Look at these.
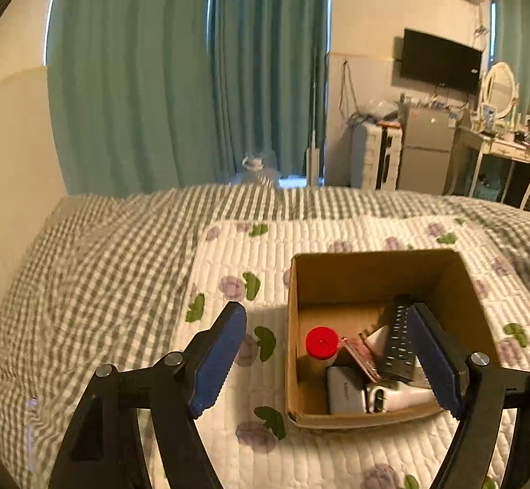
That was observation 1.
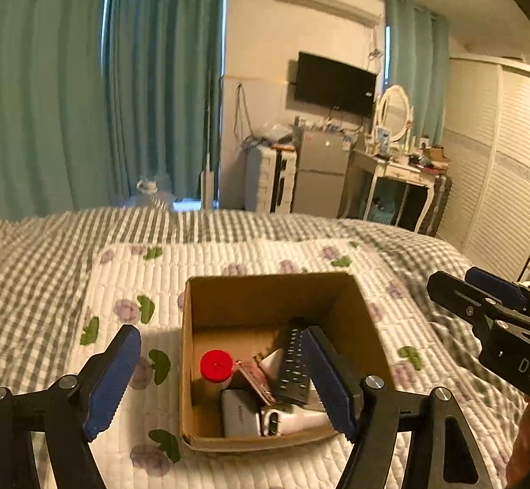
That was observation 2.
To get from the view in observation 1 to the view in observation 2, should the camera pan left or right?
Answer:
right
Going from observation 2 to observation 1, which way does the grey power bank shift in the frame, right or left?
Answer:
right
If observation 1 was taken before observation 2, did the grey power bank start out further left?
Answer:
no
